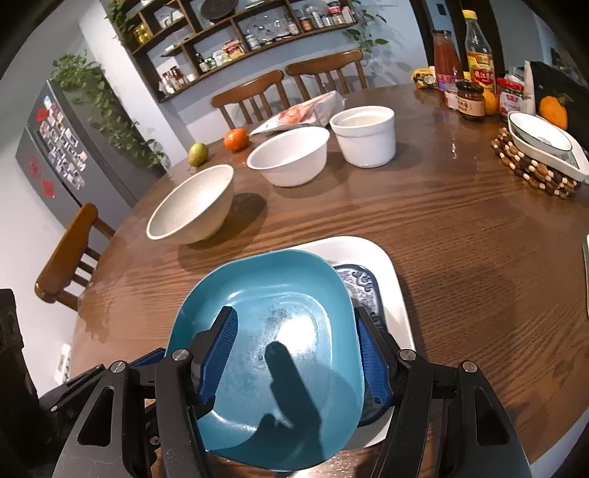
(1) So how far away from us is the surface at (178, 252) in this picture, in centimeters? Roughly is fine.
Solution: 29 centimeters
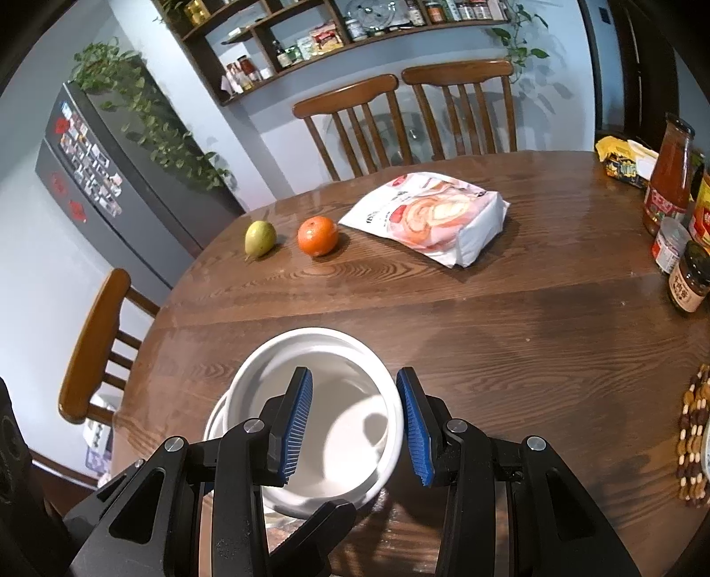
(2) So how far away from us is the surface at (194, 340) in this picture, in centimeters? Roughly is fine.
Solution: 40 centimeters
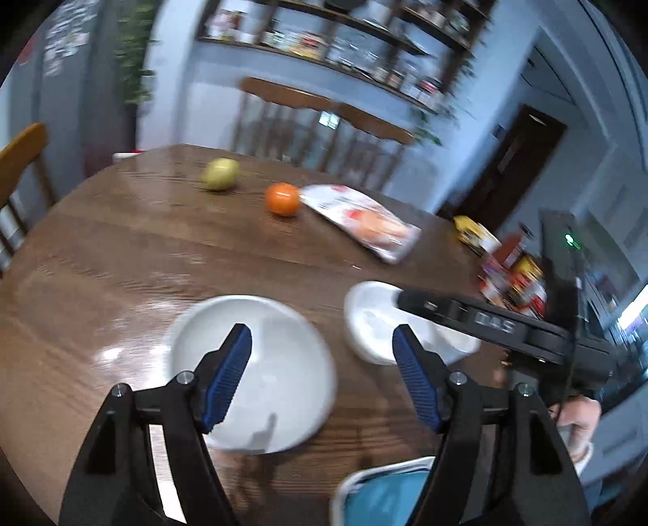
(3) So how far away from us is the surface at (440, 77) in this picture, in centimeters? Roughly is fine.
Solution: 94 centimeters
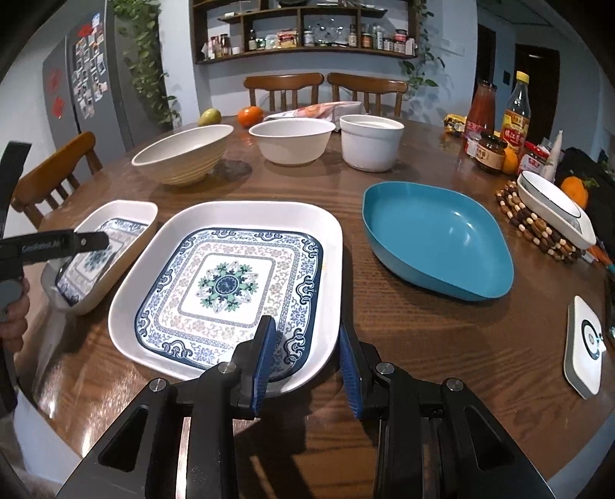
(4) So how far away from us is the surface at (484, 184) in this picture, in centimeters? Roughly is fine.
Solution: 27 centimeters
